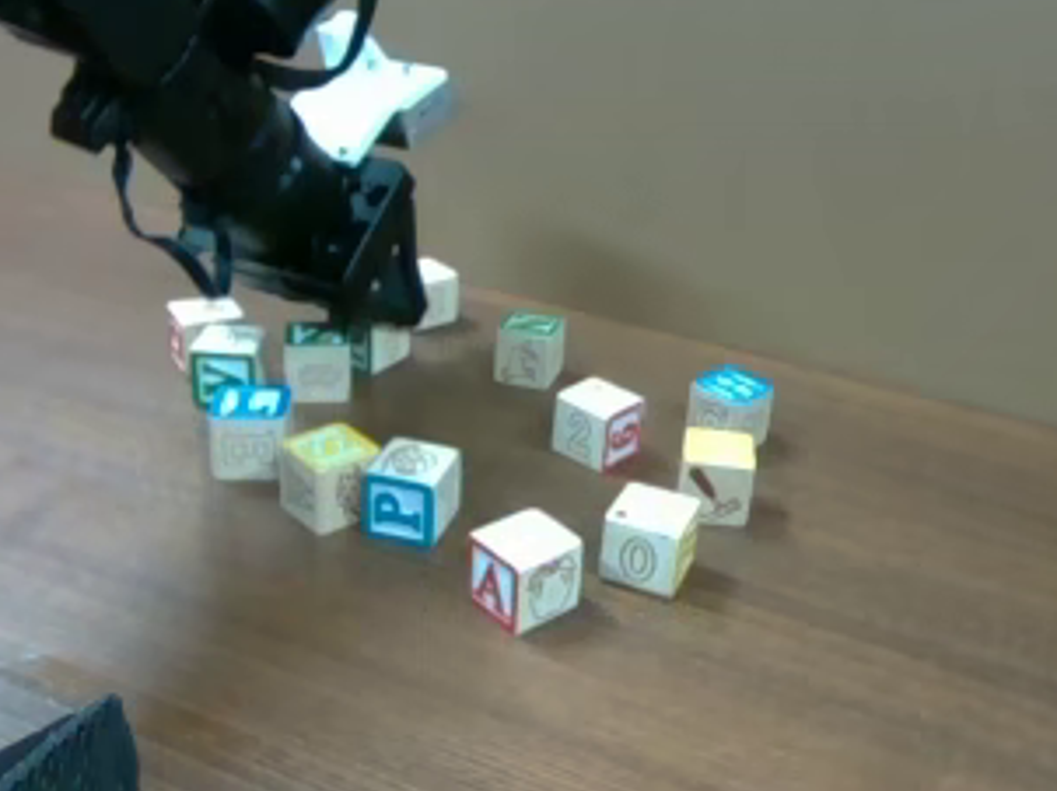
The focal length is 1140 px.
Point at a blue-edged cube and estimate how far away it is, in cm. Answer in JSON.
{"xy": [250, 411], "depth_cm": 46.7}
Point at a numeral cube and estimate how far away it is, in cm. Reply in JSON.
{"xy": [523, 547], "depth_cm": 40.1}
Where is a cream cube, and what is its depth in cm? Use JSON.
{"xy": [645, 561], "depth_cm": 42.8}
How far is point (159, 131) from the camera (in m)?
0.409
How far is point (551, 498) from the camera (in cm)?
48.8
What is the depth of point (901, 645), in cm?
42.3
